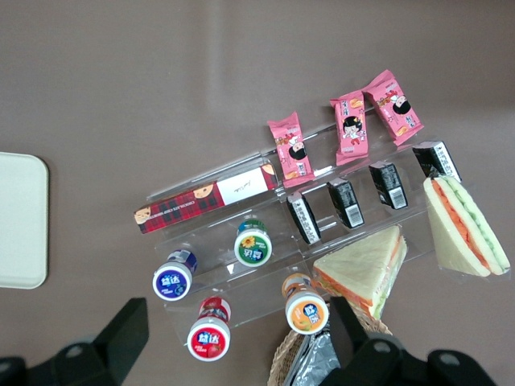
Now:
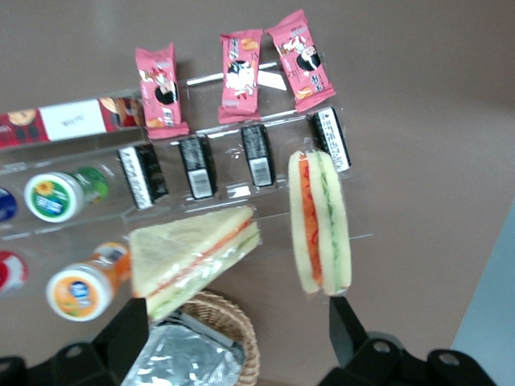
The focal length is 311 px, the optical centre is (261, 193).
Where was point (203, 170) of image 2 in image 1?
[355, 205]
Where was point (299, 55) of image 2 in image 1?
[394, 104]
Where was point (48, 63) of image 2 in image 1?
[186, 144]
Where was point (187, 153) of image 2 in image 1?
[343, 194]
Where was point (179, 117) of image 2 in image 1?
[309, 167]
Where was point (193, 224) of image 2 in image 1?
[364, 247]
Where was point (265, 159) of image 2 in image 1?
[399, 188]
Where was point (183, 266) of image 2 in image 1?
[383, 277]
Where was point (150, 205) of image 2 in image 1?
[317, 239]
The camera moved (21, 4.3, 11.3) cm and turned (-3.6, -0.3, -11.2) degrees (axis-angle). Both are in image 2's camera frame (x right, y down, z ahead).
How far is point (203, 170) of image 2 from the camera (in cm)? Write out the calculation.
Match in image 1: (355, 205)
Lens distortion: small
With the camera's turn undone = (355, 205) rotated by (3.6, 0.3, 11.2) degrees = (354, 204)
Disparity in x = 354 − 203 = 151 px
Pixels from centre = 354 − 261 = 93 px
Depth = (focal length × move right − pixels from centre × move ahead) ÷ disparity = (311 × 21 − 93 × 11.3) ÷ 151 = (6531 − 1050.9) ÷ 151 = 5480.1 ÷ 151 = 36.3 cm
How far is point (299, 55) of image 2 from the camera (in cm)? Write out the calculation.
Match in image 1: (394, 104)
Lens distortion: small
With the camera's turn undone = (394, 104) rotated by (3.6, 0.3, 11.2) degrees = (415, 111)
Disparity in x = 415 − 299 = 116 px
Pixels from centre = 415 − 261 = 154 px
Depth = (focal length × move right − pixels from centre × move ahead) ÷ disparity = (311 × 21 − 154 × 11.3) ÷ 116 = (6531 − 1740.2) ÷ 116 = 4790.8 ÷ 116 = 41.3 cm
